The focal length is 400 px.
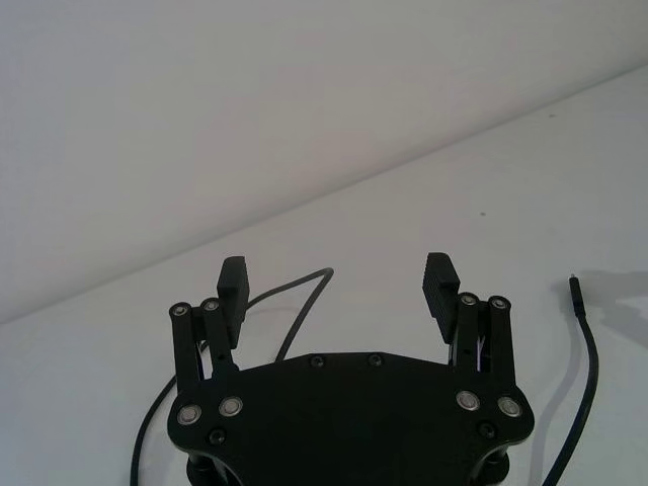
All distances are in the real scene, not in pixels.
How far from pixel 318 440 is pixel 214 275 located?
0.429 meters

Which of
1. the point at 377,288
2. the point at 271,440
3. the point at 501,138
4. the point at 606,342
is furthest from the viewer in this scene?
the point at 501,138

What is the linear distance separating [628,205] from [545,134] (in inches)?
7.83

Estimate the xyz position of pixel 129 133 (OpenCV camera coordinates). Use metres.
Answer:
(-0.232, -0.133, 0.473)

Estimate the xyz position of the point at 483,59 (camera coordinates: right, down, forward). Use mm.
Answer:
(237, -274, 583)

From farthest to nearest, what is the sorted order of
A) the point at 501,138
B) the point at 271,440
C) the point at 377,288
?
the point at 501,138, the point at 377,288, the point at 271,440

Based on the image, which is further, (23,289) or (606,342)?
(23,289)

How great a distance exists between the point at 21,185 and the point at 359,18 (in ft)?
1.451

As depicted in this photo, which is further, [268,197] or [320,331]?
[268,197]

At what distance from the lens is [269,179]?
0.576 meters

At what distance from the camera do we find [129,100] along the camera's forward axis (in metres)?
0.450

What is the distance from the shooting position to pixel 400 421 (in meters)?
0.104

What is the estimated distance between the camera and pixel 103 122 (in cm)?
45.7

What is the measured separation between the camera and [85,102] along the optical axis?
0.438m

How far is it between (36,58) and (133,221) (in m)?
0.203

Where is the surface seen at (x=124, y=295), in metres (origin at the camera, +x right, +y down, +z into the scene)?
(-0.261, 0.066, 0.519)

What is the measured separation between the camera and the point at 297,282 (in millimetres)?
458

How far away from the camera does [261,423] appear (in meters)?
0.105

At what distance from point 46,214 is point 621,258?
613mm

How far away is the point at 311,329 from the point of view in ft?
1.311

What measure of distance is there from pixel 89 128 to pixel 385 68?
0.374 m

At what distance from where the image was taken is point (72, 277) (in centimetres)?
51.1

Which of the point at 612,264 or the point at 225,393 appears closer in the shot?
the point at 225,393
